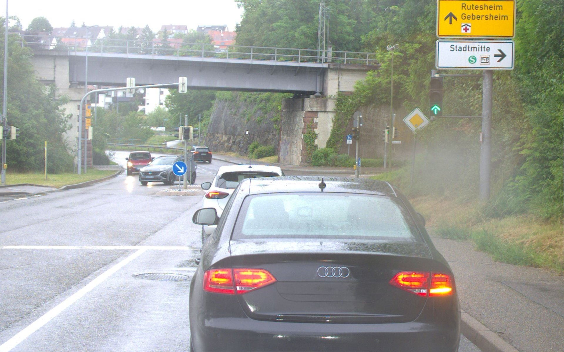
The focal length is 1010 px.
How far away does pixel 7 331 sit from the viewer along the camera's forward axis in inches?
346

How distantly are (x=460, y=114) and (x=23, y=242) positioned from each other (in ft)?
43.0

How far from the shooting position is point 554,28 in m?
20.4

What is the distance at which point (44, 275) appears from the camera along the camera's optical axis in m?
13.1

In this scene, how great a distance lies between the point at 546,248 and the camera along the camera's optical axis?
50.3 feet

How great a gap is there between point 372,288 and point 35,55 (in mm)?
65212

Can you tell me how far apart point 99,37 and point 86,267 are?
2505 inches

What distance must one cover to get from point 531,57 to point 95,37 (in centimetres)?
5602

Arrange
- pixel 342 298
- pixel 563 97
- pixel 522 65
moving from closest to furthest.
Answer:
pixel 342 298
pixel 563 97
pixel 522 65

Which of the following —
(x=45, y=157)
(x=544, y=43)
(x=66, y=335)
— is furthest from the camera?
(x=45, y=157)

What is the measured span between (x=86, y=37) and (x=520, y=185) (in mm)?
59517

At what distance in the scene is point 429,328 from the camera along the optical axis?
5.81m

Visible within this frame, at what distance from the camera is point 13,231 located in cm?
2107

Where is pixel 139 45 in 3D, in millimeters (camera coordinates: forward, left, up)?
(76499, 10725, 9605)

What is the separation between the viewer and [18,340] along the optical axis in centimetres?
830

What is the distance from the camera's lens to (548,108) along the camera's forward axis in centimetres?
1965

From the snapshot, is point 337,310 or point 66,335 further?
point 66,335

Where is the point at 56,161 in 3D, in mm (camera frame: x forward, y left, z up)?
(64866, 14393, 710)

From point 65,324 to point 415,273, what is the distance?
14.4 feet

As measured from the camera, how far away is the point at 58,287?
11813mm

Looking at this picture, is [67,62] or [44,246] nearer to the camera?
[44,246]

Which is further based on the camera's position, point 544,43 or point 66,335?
point 544,43

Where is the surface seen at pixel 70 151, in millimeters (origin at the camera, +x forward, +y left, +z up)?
(66070, 13780, 1356)
